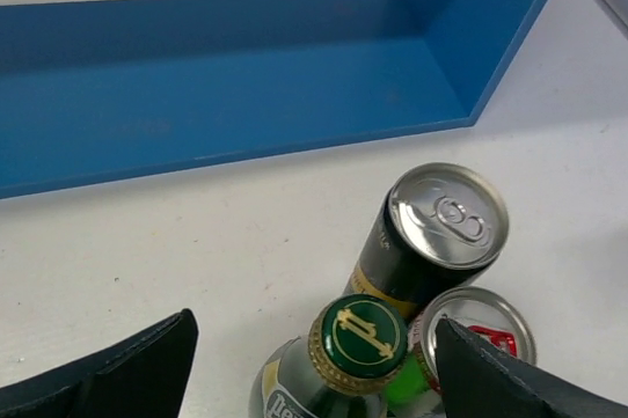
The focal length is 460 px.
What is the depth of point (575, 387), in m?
0.090
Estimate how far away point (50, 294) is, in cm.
30.0
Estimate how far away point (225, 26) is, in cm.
42.6
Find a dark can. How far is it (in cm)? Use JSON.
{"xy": [440, 229], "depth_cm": 19.3}
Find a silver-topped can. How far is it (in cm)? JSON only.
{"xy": [479, 309], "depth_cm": 19.5}
